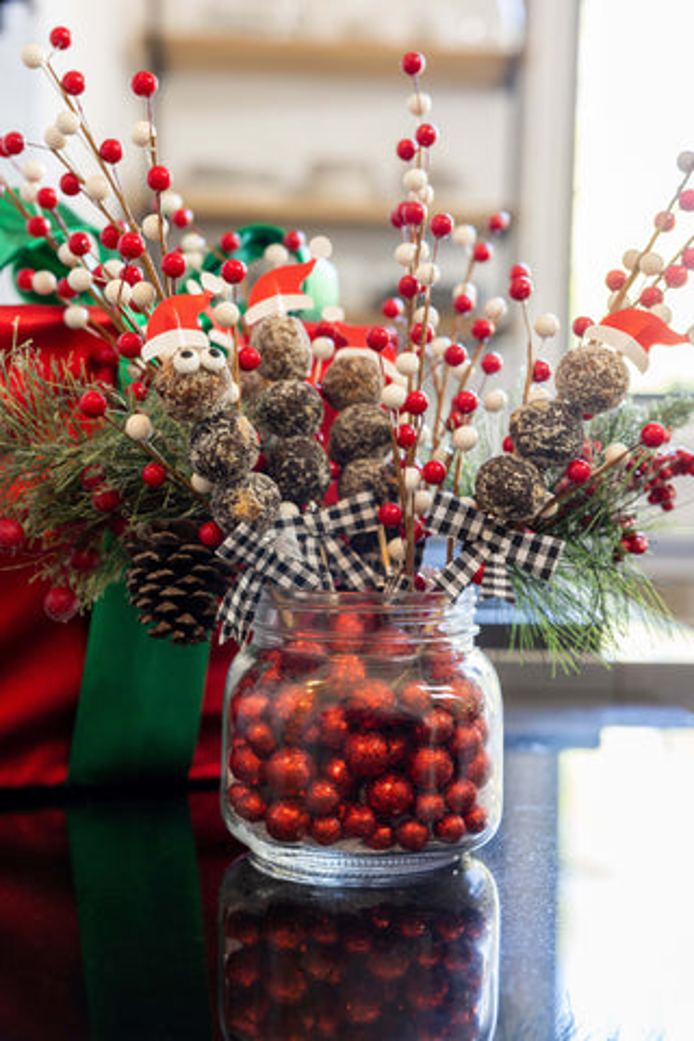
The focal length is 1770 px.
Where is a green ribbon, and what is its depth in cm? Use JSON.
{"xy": [135, 701], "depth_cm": 77.9}
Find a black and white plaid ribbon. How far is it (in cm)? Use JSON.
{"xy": [298, 558], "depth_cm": 66.6}
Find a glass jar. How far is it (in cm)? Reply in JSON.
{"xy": [361, 736], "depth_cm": 63.1}
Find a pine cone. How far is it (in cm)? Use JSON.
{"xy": [176, 582], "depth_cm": 69.8}
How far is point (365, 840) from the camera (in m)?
0.64
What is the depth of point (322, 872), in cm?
65.2
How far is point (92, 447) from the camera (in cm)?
69.2
